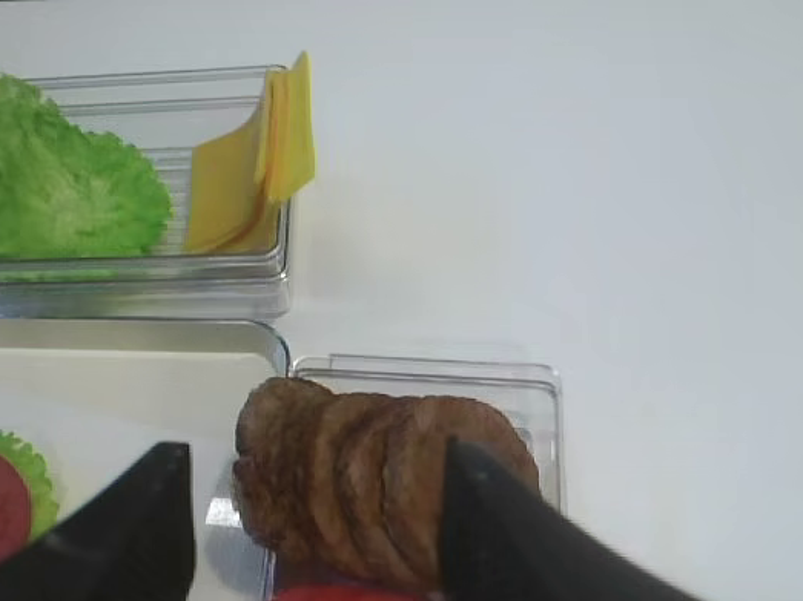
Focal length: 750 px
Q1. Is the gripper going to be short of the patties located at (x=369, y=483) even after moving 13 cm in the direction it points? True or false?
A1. true

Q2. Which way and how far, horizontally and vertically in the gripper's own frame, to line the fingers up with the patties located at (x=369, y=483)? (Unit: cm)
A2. right by 2.5 cm and down by 11.7 cm

